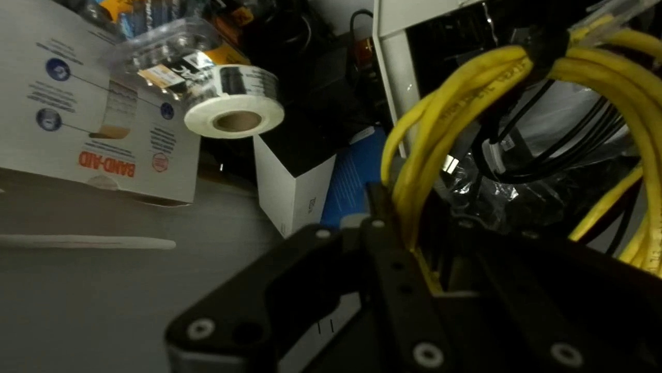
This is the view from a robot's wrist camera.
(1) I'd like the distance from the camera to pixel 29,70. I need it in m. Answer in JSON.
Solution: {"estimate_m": 0.213}
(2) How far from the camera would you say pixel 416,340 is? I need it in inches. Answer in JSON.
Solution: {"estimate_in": 2.8}
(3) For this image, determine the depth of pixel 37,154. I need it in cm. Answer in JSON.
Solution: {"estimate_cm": 21.6}
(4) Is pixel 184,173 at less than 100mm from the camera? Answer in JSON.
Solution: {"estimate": false}
